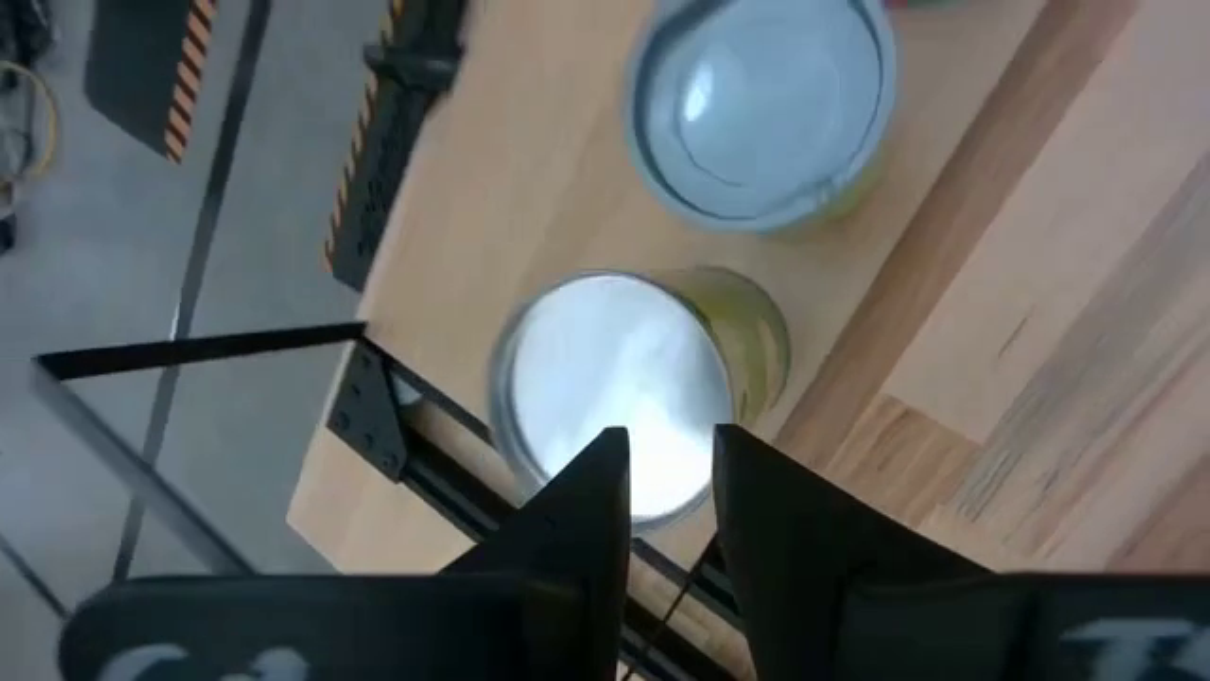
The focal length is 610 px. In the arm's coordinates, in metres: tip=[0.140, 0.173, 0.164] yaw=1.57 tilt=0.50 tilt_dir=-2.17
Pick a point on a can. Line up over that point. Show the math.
Can: at (649, 352)
Going straight down, the gripper lands at: (764, 387)
Error right in the image ≈ -0.013 m
Error up in the image ≈ 0.016 m
Image right, in the arm's axes = (cos(yaw), sin(yaw)) = (cos(1.57), sin(1.57)) = (0.001, 1.000)
Image up, in the arm's axes = (-sin(yaw), cos(yaw)) = (-1.000, 0.001)
Move = error right × image right + error up × image up = -0.013 × (0.001, 1.000) + 0.016 × (-1.000, 0.001) = (-0.016, -0.013) m
Target = tip + move = (0.140, 0.173) + (-0.016, -0.013) = (0.124, 0.160) m
Distance to move = √((-0.016)² + (-0.013)²) = 0.021 m
Lined up before moving (within 0.02 m)? 0.021 ≥ 0.02, so no
